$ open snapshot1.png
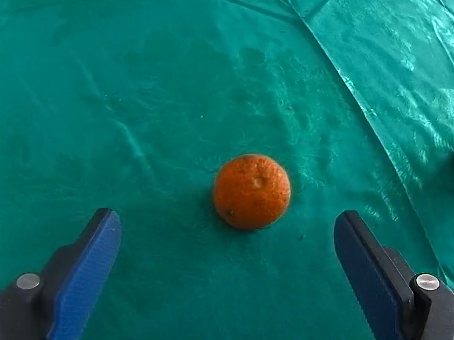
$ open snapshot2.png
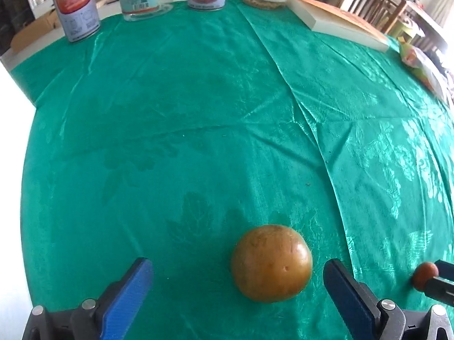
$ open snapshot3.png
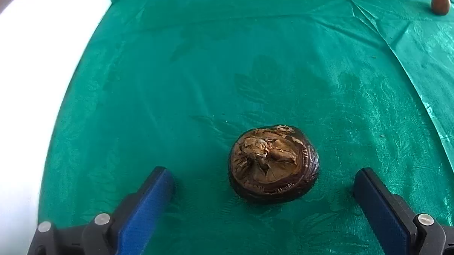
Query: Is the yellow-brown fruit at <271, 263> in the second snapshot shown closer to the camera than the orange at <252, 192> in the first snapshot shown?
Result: yep
